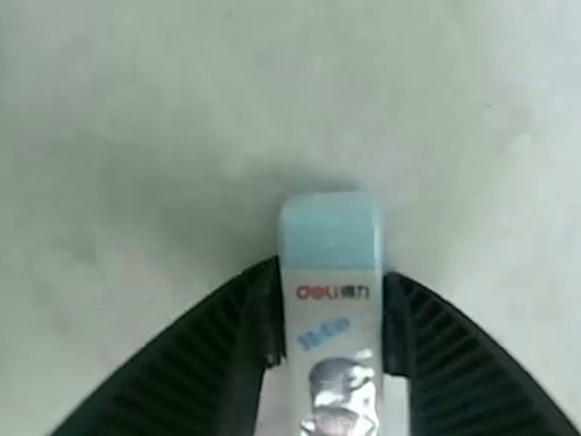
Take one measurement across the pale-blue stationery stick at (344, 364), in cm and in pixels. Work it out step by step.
True size ≈ 1.7 cm
Endpoints: (288, 366), (380, 364)
Apparent size = √((380 − 288)² + (366 − 364)²) = 92 px
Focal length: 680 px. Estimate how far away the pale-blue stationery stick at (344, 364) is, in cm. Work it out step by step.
Distance from the camera = focal length × true size / apparent size = 680 × 1.7 / 92 = 12.6 cm
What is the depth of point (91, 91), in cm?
13.0
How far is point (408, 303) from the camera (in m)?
0.119
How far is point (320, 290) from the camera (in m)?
0.121
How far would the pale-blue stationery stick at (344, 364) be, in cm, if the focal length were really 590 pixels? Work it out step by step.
Distance from the camera = focal length × true size / apparent size = 590 × 1.7 / 92 = 10.9 cm
